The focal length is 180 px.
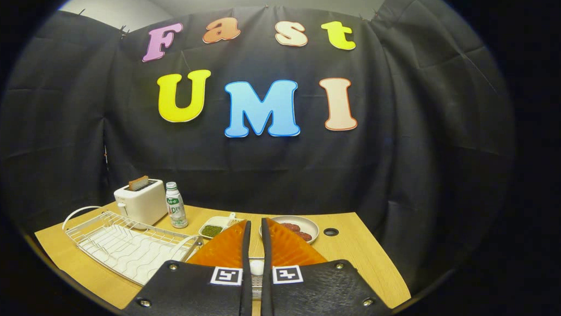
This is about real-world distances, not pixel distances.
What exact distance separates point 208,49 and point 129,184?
2.672ft

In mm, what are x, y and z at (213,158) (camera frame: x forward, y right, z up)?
(777, -304, -6)

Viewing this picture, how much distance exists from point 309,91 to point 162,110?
2.413 feet

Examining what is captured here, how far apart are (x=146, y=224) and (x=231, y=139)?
54.1 centimetres

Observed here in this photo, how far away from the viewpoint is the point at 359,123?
79.6cm

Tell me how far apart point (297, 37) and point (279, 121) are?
0.54 m

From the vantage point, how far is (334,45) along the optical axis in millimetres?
747

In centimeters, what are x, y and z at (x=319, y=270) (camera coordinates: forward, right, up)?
(6.6, 2.0, -6.0)

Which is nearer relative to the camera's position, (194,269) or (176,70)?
(194,269)

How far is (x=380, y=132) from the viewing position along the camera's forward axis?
797 mm

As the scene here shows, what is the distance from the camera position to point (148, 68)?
0.68 meters

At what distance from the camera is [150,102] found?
2.315 feet

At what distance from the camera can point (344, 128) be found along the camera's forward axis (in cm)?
80.0

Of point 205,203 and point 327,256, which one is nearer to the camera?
point 327,256

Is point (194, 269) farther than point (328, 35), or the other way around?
point (328, 35)

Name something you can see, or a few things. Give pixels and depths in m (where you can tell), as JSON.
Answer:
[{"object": "orange ribbed plate", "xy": [223, 251], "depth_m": 0.087}, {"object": "wooden table", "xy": [357, 256], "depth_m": 0.409}, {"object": "white wire dish rack", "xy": [123, 243]}, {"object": "white toaster", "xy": [142, 201], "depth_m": 0.438}, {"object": "spoon", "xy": [256, 267]}, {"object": "small bottle", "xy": [175, 205], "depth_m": 0.490}]

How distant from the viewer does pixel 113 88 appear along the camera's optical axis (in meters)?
0.65

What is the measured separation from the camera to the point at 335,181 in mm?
828
